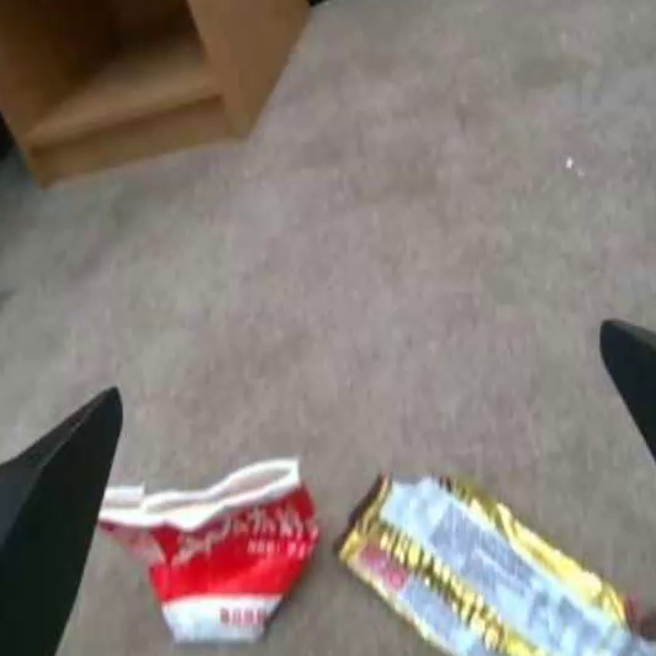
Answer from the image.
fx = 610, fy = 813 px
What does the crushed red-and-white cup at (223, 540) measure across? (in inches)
3.3 in
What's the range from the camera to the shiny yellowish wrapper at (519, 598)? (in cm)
31.8 cm
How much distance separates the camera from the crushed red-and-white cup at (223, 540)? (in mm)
378 mm
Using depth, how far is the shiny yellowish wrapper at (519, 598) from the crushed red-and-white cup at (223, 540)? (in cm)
17.7 cm
